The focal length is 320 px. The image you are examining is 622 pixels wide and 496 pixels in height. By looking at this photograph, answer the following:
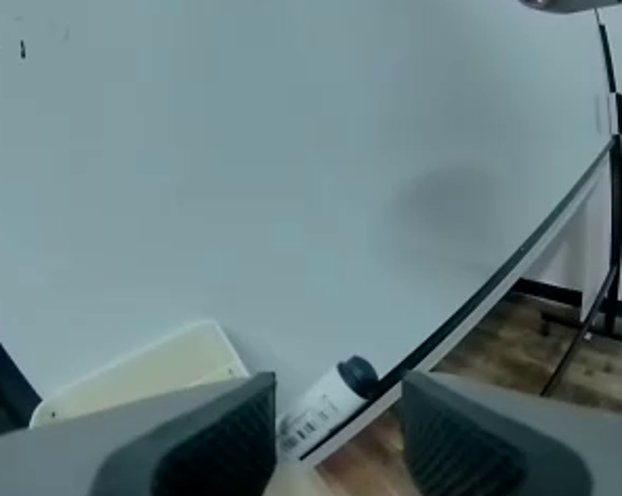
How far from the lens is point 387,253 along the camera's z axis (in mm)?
256

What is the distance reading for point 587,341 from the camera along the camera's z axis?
992 millimetres

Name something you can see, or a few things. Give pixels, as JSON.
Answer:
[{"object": "white marker", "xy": [320, 410]}]

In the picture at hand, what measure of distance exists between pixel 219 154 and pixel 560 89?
557mm

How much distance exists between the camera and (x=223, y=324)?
20.0 centimetres

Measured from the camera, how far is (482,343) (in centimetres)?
125.9

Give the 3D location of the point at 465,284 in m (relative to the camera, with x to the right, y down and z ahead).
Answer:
(0.166, 0.042, 0.320)

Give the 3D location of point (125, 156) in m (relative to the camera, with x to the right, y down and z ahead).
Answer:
(-0.100, -0.047, 0.154)

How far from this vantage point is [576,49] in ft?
1.42

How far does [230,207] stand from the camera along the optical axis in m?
0.19

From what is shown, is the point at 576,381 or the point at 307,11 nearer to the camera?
the point at 307,11

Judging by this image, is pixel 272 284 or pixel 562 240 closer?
pixel 272 284

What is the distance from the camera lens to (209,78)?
0.544 feet

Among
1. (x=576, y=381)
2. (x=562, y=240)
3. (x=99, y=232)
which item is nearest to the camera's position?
(x=99, y=232)

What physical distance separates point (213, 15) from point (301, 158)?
10.5cm

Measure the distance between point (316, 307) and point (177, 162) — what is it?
0.446ft

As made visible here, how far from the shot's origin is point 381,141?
232 mm

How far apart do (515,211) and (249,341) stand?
1.153ft
